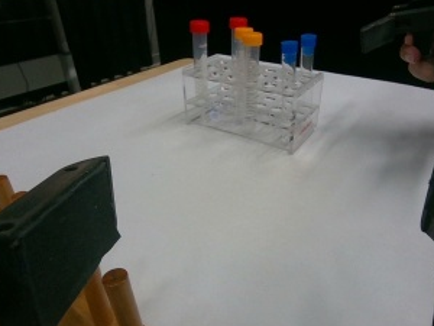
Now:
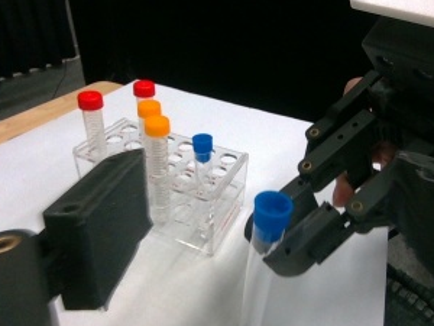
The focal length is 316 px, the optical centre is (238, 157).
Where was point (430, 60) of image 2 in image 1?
moved
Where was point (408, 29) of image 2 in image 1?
moved
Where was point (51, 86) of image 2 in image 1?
hidden
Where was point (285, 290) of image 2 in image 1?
[357, 177]
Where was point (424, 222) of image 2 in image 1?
on the gripper
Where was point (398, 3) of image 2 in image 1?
out of view
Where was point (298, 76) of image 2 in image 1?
[365, 57]
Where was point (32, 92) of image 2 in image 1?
hidden
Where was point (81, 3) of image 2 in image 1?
[164, 8]
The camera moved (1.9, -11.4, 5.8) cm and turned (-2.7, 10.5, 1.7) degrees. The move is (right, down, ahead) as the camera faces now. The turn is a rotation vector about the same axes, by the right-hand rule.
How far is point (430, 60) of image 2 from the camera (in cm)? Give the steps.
Match in image 1: it moved, so can't triangulate
Depth by eye ≈ 12.2 cm
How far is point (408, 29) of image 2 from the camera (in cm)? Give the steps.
Match in image 1: it moved, so can't triangulate
Depth by eye ≈ 13.1 cm
